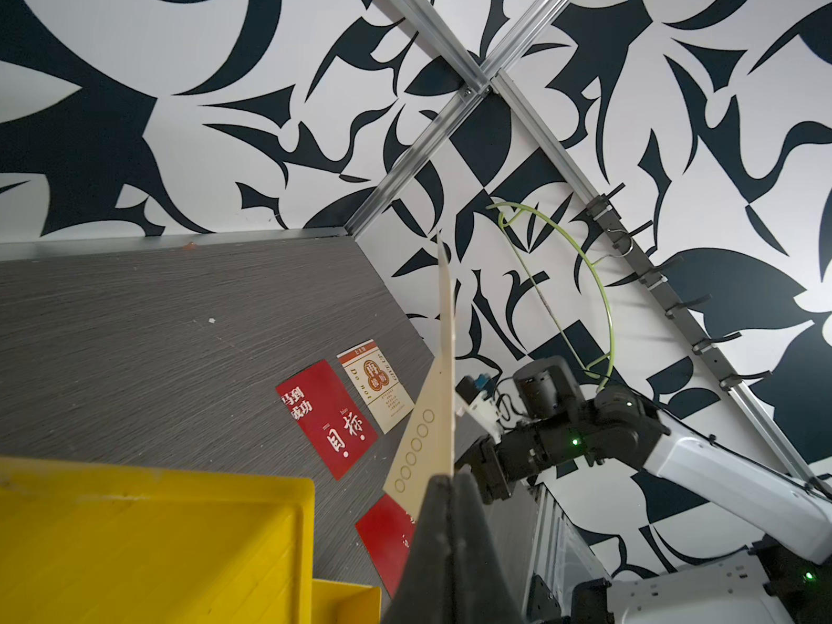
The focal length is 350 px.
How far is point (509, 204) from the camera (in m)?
0.76
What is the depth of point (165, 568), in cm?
13.7
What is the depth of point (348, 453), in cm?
49.6
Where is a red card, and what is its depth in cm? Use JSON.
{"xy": [335, 425], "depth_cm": 50.6}
